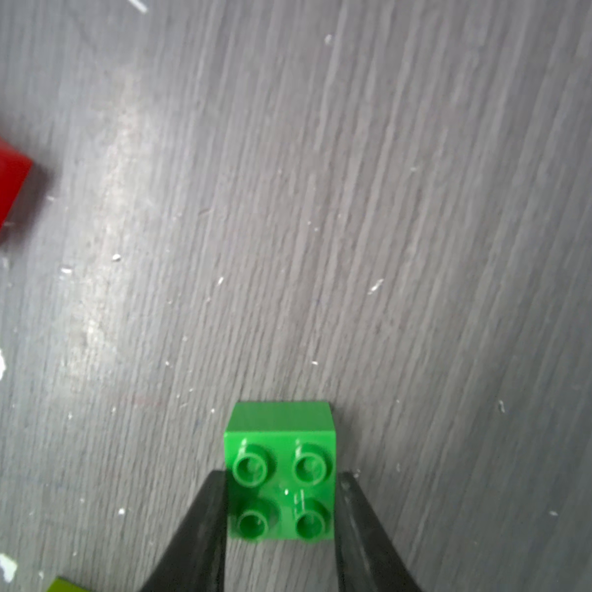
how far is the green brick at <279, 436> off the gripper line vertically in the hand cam Looks like 17 millimetres up.
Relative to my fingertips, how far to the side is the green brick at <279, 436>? Just about 5 millimetres to the left.
